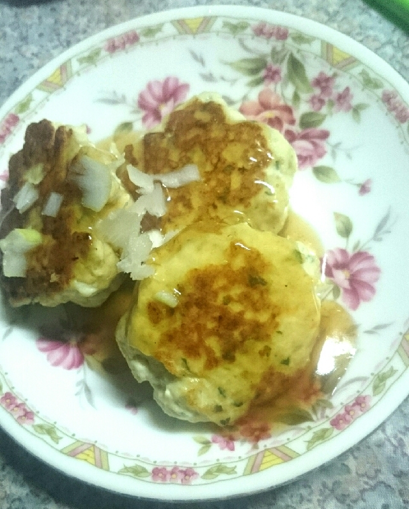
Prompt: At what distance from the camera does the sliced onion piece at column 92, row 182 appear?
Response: 267 mm.

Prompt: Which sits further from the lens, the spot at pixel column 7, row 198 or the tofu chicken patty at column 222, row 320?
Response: The spot at pixel column 7, row 198.

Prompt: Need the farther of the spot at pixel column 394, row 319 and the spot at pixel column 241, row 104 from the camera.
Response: The spot at pixel column 241, row 104.

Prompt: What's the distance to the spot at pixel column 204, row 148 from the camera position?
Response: 281 mm.

